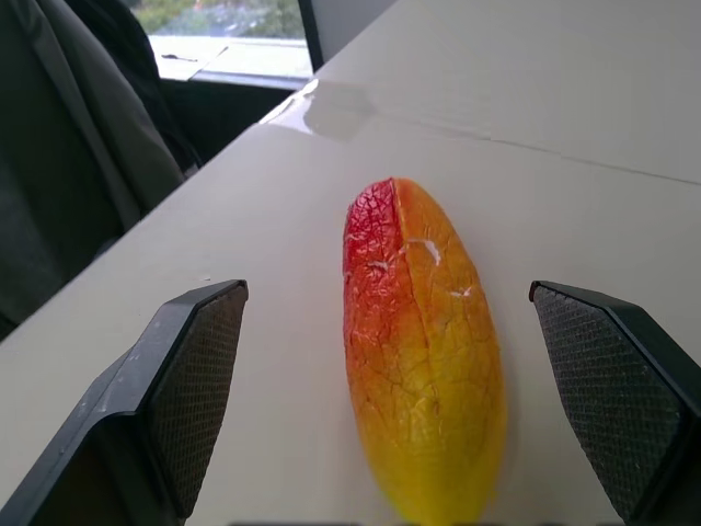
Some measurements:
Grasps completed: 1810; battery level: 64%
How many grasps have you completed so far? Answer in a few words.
1810 grasps
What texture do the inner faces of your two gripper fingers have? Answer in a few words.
a fine grid texture
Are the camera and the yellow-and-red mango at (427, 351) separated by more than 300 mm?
No.
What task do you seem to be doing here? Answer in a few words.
grasping a mango-like fruit
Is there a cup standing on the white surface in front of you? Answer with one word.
No
